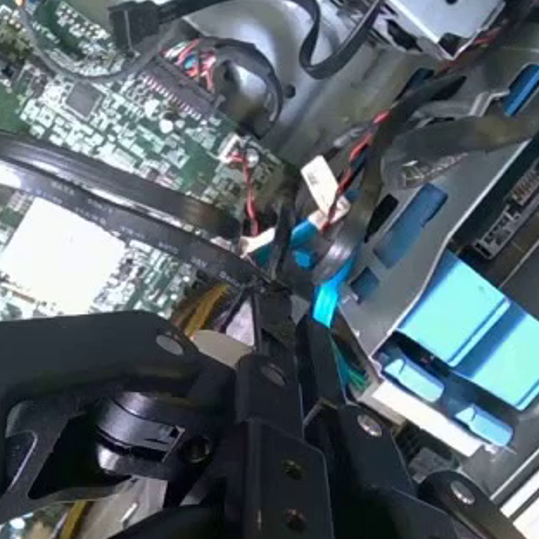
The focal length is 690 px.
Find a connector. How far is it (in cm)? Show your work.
Location: (137, 19)
Opposite edges: (111, 28), (160, 22)
Apparent size = sqrt((160 - 111)^2 + (28 - 22)^2) = 49 px
Actual size: about 1.9 cm
Distance from the camera = focal length * actual size / apparent size = 690 * 1.9 / 49 = 26.8 cm
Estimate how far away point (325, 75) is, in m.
0.233
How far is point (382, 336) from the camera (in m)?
0.202
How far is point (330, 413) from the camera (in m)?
0.125
